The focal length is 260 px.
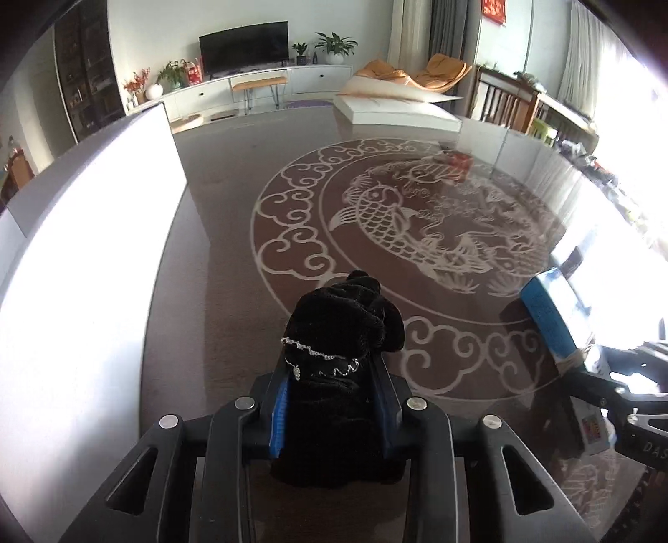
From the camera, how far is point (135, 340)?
0.12m

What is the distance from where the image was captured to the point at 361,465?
0.08 m

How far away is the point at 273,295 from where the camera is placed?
0.16 m

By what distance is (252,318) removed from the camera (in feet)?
0.50

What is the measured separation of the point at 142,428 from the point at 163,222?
163mm

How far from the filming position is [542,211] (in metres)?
0.24

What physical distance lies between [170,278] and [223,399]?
0.10 meters

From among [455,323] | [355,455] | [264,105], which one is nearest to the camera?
[355,455]

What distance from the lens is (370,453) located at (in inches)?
3.22

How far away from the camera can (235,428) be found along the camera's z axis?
6.5 centimetres

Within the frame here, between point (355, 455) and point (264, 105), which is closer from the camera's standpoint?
point (355, 455)

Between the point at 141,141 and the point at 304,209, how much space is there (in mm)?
152

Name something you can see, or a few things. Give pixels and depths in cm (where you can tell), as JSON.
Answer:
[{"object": "black velvet pouch", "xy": [340, 334], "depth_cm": 10.7}, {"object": "glass table", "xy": [234, 293]}]

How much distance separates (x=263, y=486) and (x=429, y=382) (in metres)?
0.10

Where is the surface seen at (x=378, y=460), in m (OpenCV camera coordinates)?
(0.019, 0.064, 0.081)

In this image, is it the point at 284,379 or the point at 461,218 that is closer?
the point at 284,379

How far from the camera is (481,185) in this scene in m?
0.26

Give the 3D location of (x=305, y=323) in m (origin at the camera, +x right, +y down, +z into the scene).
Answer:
(-0.010, 0.014, 0.110)
